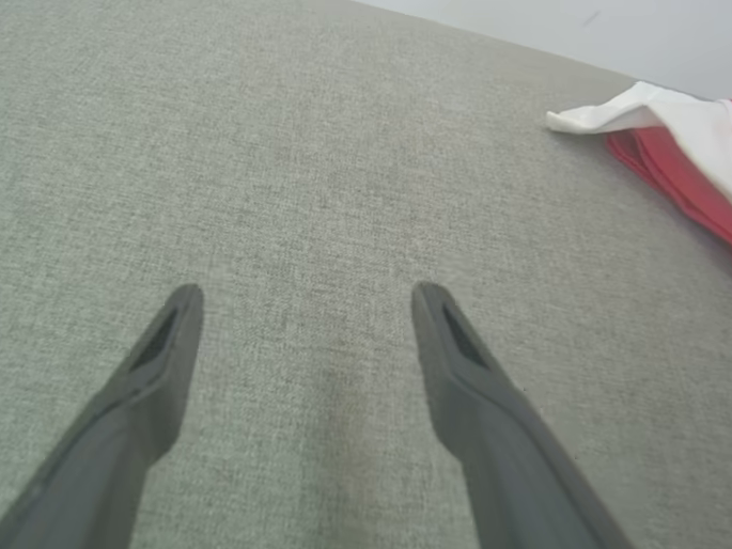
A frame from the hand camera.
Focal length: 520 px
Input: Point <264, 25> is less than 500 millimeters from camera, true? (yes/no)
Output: Yes
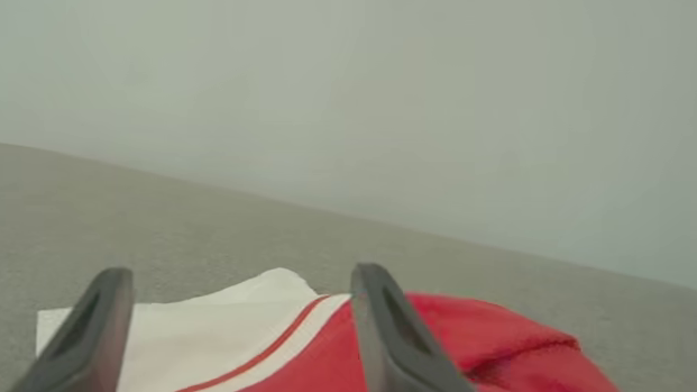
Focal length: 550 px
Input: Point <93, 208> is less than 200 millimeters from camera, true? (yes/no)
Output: No
